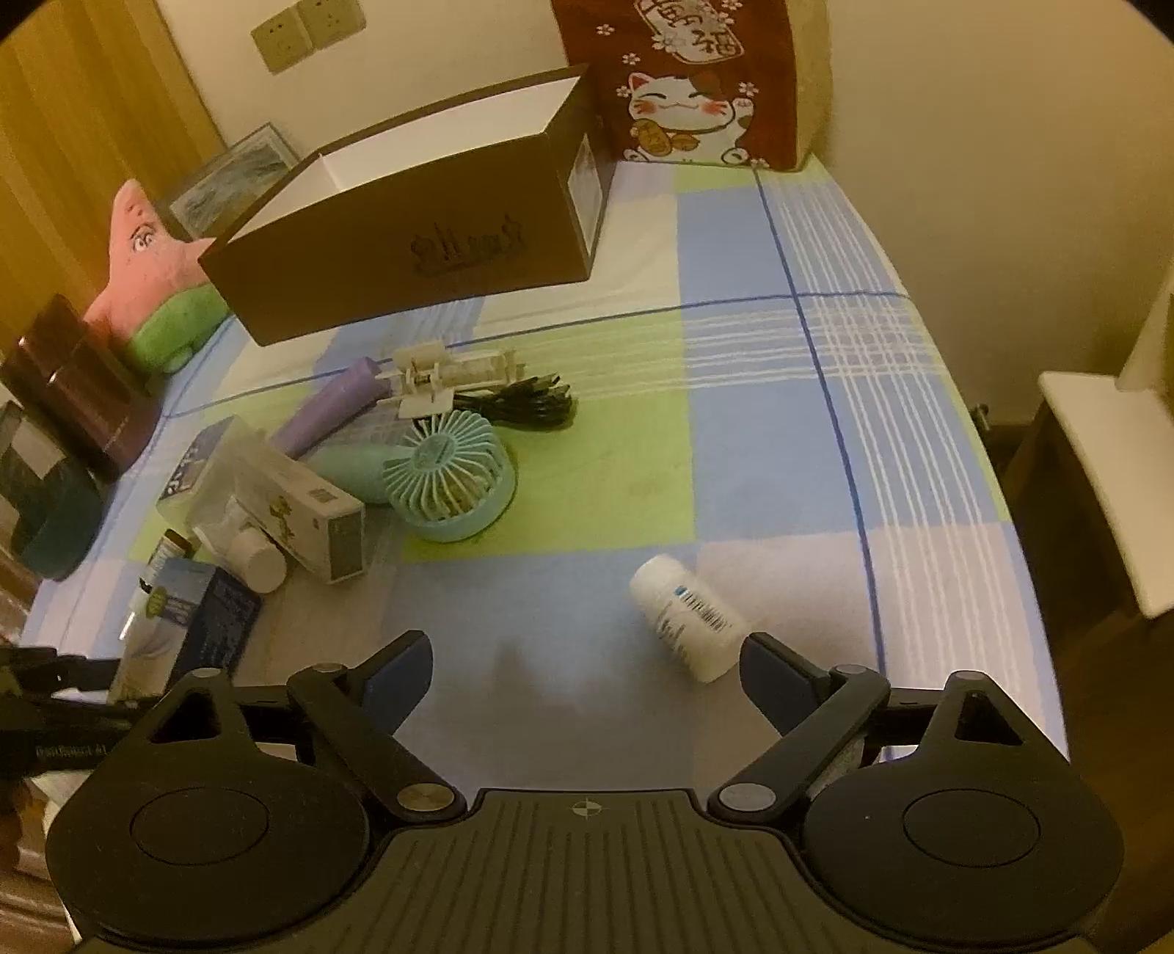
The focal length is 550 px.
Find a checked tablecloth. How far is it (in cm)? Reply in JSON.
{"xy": [770, 455], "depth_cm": 25.5}
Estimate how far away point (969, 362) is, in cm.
84.1
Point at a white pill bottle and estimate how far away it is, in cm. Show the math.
Pixel: (686, 616)
Edges: (662, 638), (716, 593)
Span in pixels = √((716 − 662)² + (638 − 593)²) = 70 px
True span ≈ 2.6 cm
Distance from the camera = focal length × true span / span in pixels = 550 × 2.6 / 70 = 20.4 cm
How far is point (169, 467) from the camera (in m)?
0.400
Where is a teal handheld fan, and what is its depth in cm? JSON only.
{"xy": [447, 477], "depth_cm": 25.3}
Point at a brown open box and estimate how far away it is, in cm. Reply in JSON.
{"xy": [411, 242], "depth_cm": 35.6}
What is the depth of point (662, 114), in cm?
42.8
